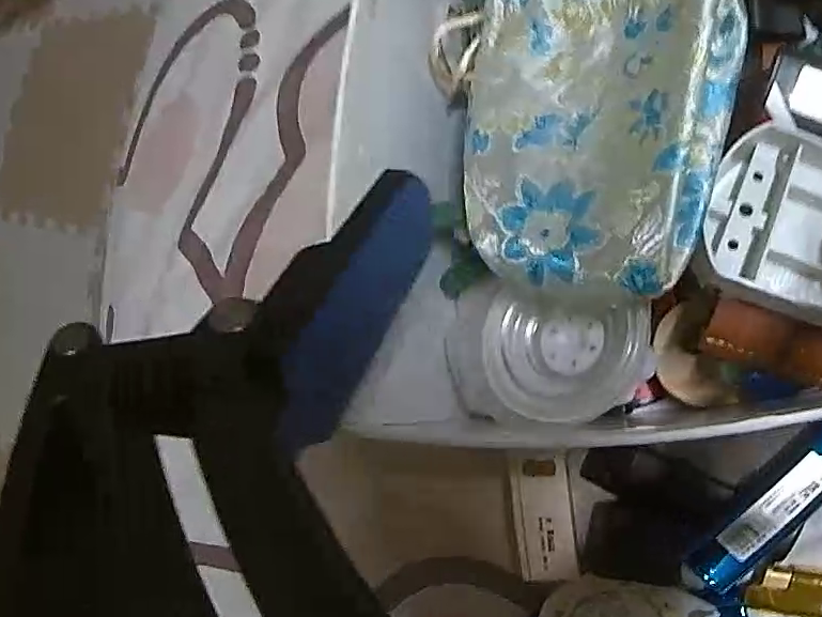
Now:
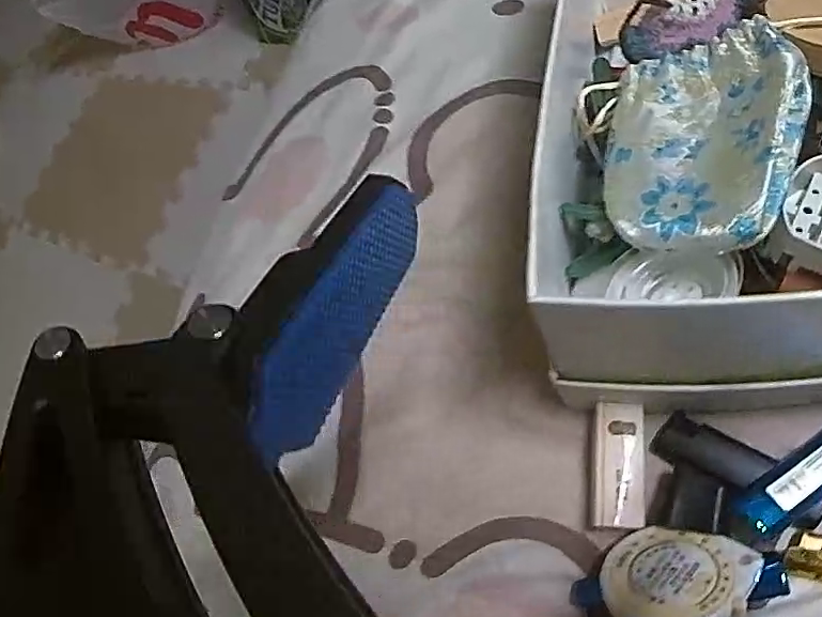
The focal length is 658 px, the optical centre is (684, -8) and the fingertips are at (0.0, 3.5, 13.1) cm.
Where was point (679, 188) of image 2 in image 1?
[552, 202]
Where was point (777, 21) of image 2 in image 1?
out of view
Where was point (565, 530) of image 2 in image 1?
[502, 572]
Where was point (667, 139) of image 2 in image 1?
[537, 115]
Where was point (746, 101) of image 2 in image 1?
[648, 47]
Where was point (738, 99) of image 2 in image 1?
[637, 43]
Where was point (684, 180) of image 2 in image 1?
[560, 186]
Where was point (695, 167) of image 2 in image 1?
[575, 161]
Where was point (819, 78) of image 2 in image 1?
out of view
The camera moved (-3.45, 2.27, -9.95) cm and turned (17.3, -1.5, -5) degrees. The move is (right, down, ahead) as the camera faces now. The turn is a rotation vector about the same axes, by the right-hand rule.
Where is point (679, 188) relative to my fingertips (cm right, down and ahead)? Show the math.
Same point in image 1: (552, 202)
Lens distortion: small
Corrected for the turn = (552, 202) rotated by (-17.3, 1.5, 5) degrees = (520, 436)
Parallax in y = 436 - 188 = 248 px
Pixels from centre = 436 - (-8) = 444 px
Depth = (focal length · move down - pixels from centre · move ahead) / parallax = (658 · 2.27 - 444 · (-9.95)) / 248 = (1493.66 - (-4417.8)) / 248 = 5911.46 / 248 = 23.8 cm
Right of the camera ≈ -0.2 cm
Down from the camera ≈ 7.3 cm
From the fingertips = (right, down, depth) - fingertips = (-0.2, 7.3, 23.8) - (0.0, 3.5, 13.1) = (-0.2, 3.8, 10.7) cm
Would the fingertips close on that exact spot? no
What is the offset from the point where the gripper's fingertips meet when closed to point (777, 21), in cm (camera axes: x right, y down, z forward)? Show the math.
Same point in image 1: out of view, so can't triangulate
Estimated depth ≈ 30.3 cm
Right of the camera = (x - centre x) · depth / focal length = (777 - 684) · 30.3 / 658 = 4.3 cm
Down from the camera = (y - centre y) · depth / focal length = (21 - (-8)) · 30.3 / 658 = 1.3 cm
From the fingertips = (right, down, depth) - fingertips = (4.3, 1.3, 30.3) - (0.0, 3.5, 13.1) = (4.3, -2.2, 17.2) cm
Would the fingertips close on that exact spot? no
